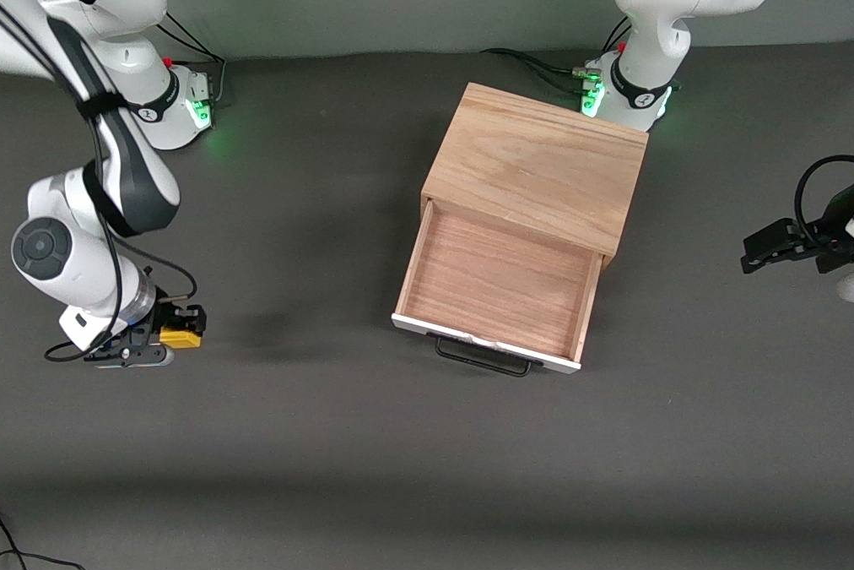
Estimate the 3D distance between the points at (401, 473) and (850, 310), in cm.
92.0
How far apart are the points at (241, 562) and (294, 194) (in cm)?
73.9
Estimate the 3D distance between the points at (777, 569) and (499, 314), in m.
0.62
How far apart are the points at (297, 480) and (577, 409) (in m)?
0.53
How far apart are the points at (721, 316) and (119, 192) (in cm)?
106.6
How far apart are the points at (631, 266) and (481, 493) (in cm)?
54.7
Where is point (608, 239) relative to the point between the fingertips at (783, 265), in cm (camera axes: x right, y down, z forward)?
-9.8, -6.2, 26.3
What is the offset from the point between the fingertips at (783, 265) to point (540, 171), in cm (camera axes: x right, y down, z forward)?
-19.7, -18.7, 31.4
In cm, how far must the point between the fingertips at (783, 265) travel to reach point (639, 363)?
43.0
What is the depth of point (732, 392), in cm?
101.9
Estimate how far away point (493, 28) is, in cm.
128.3
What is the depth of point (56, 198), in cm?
63.4
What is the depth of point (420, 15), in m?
1.25
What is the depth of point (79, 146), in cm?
128.4
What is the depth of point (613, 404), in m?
1.02
